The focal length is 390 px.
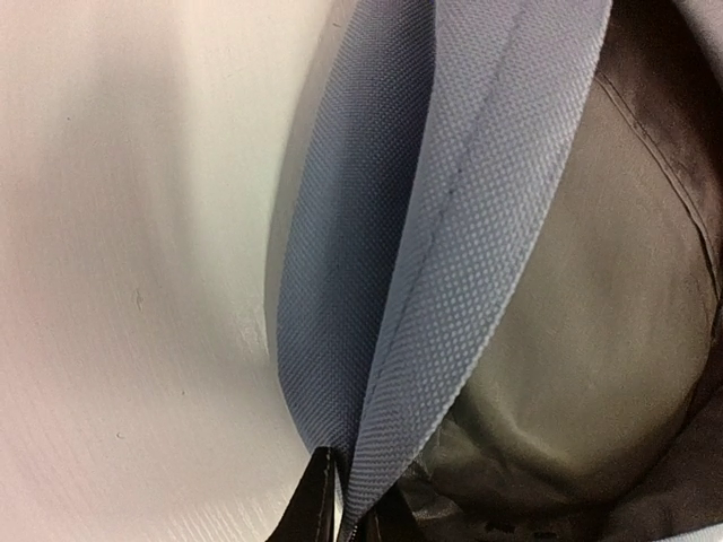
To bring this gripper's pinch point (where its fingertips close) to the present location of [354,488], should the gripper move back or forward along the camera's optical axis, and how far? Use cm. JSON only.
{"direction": "back", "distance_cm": 2.4}

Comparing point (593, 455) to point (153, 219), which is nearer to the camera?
point (153, 219)

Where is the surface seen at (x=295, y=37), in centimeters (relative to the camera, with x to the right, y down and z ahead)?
(-1.8, -7.2, 10.8)

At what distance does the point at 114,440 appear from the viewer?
0.292ft

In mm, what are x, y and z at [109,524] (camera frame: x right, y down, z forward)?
(-77, 83, 86)

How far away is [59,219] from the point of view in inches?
3.36

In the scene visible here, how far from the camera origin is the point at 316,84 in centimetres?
11.0

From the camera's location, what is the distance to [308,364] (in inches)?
4.02

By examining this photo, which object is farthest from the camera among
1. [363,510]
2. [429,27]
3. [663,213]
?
[663,213]

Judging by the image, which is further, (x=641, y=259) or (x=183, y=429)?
(x=641, y=259)

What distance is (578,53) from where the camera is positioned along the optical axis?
0.201 ft

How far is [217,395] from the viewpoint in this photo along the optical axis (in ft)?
0.328

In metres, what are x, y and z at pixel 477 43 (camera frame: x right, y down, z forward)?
(0.027, -0.048, 0.071)

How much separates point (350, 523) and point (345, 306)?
0.176ft

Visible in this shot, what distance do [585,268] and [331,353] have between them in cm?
12.0

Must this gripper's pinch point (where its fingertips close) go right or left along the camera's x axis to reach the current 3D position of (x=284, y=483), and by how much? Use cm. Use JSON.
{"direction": "left", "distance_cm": 2.1}

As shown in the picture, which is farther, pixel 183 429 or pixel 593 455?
pixel 593 455

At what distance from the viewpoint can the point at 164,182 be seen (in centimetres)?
9.6

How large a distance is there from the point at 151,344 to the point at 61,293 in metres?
0.031

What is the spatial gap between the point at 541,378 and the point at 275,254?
122 mm

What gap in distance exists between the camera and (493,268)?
66 mm

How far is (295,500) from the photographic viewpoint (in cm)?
6.6

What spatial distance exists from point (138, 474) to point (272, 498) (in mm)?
42

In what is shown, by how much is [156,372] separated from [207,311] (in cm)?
2.3

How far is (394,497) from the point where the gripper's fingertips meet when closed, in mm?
28

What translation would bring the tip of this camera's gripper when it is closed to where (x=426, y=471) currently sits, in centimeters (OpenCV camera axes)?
(3.0, 3.3, 4.6)

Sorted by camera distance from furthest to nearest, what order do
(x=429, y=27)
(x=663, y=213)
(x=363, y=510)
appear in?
(x=663, y=213) > (x=429, y=27) > (x=363, y=510)
